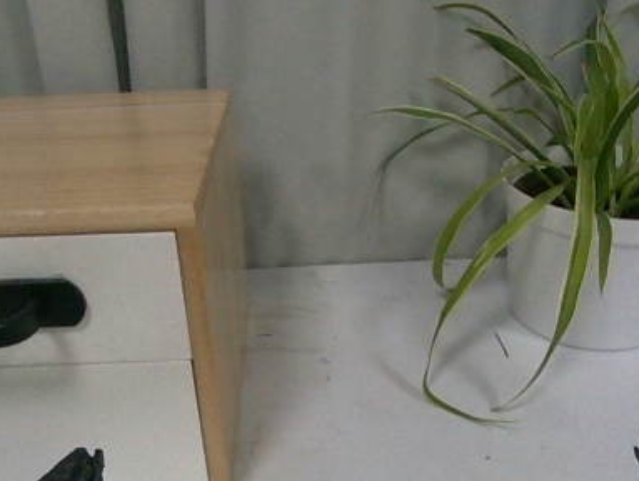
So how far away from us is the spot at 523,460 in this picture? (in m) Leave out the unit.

0.466

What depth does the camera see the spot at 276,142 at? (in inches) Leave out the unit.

26.1

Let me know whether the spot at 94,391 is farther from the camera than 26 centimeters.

Yes.

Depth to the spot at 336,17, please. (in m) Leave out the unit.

0.610

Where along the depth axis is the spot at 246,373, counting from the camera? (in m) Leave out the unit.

0.564

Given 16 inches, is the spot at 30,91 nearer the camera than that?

No.

